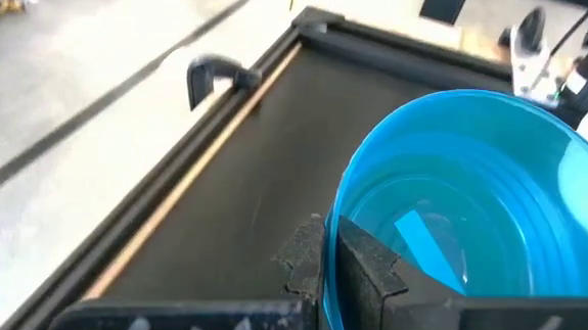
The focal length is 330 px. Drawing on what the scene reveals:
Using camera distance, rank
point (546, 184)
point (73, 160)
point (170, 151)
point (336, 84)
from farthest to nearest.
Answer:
point (73, 160) → point (336, 84) → point (170, 151) → point (546, 184)

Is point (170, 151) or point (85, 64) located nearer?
point (170, 151)

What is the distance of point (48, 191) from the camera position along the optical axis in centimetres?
122.8

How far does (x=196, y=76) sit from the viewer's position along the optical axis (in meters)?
0.359

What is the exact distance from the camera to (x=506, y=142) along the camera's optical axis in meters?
0.135

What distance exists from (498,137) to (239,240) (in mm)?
192

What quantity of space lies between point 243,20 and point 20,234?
165.0cm

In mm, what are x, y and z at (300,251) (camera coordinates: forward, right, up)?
(76, 1, -20)

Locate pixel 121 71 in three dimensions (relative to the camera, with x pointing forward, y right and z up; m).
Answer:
(1.693, -0.882, 0.480)

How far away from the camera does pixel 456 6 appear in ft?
2.327

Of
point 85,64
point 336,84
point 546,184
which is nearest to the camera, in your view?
point 546,184

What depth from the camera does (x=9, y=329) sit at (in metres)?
0.192

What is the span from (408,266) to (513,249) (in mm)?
101

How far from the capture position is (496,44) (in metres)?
0.504

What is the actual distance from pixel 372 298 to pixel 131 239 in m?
0.237

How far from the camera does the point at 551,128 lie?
4.91 inches

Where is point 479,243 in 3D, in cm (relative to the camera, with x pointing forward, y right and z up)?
(14.4, 8.2, -3.5)

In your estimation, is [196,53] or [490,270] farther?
[196,53]

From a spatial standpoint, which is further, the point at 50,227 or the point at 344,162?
the point at 50,227

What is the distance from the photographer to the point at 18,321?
0.195m

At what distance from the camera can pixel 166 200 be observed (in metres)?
0.277

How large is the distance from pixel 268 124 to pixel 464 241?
0.241 metres

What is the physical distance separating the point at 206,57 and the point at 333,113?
0.149 meters
